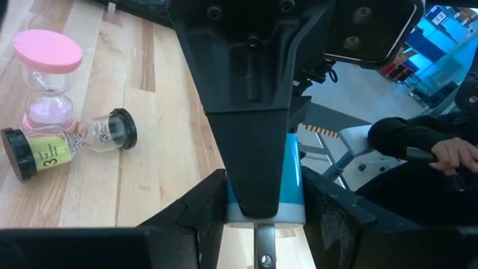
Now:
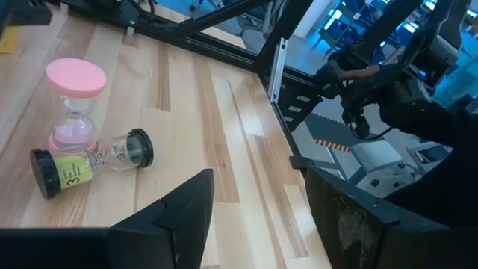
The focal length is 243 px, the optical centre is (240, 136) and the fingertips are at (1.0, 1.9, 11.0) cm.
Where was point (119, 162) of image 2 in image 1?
[100, 143]
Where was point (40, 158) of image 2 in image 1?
[12, 138]
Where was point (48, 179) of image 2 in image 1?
[21, 160]
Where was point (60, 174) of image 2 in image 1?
[35, 155]
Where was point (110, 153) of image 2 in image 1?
[90, 134]
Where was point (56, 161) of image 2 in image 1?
[30, 142]
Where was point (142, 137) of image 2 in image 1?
[125, 117]
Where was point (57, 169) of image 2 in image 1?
[32, 150]
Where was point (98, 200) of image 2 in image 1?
[79, 182]
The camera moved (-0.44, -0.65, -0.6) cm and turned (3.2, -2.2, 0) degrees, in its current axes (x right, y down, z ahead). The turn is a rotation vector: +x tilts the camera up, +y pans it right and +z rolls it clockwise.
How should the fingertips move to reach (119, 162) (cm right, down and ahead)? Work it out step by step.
Same point in image 1: (100, 143)
Lens distortion: small
Corrected for the turn = (100, 143) rotated by (-3.2, 2.2, 0) degrees = (112, 156)
Disparity in x = 112 - 119 = -7 px, too small to triangulate
Estimated depth ≈ 25.9 cm
Right of the camera ≈ -13.1 cm
Down from the camera ≈ 2.8 cm
Offset = (right, down, depth) - fingertips = (-13.1, 2.8, 25.9) - (1.0, 1.9, 11.0) = (-14.1, 0.9, 14.9) cm
Is that point where the fingertips would close? no
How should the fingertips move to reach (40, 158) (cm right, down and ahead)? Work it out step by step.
Same point in image 1: (12, 138)
Lens distortion: small
Corrected for the turn = (12, 138) rotated by (-3.2, 2.2, 0) degrees = (29, 151)
Disparity in x = 29 - 40 = -11 px
Pixels from centre = 29 - 240 = -211 px
Depth = (focal length * move right - pixels from centre * move ahead) / disparity = (243 * (-0.44) - (-211) * (-0.6)) / (-11) = (-106.92 - 126.6) / (-11) = -233.52 / (-11) = 21.2 cm
Right of the camera ≈ -17.7 cm
Down from the camera ≈ 1.9 cm
Offset = (right, down, depth) - fingertips = (-17.7, 1.9, 21.2) - (1.0, 1.9, 11.0) = (-18.7, 0.0, 10.2) cm
Is that point where the fingertips would close? no
